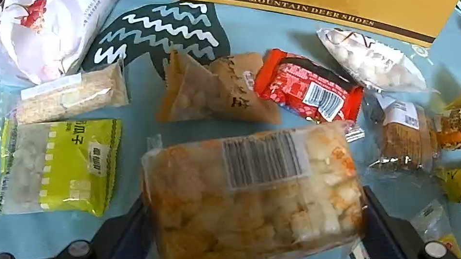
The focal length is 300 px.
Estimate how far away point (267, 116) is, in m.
0.223
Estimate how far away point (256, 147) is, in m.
0.105
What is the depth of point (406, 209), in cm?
19.5
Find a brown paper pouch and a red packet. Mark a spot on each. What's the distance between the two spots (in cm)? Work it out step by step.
Brown paper pouch: at (216, 94), depth ≈ 20.4 cm
Red packet: at (308, 92), depth ≈ 22.2 cm
Difference in the image plane ≈ 6.7 cm
Depth difference = 22.2 - 20.4 = 1.8 cm
Straight-line distance = √(difference in the image plane² + depth difference²) = √(6.7² + 1.8²) = 6.9 cm
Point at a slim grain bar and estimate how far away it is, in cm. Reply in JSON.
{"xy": [73, 94], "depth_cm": 20.5}
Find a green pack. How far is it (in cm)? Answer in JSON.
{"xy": [56, 166], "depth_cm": 16.7}
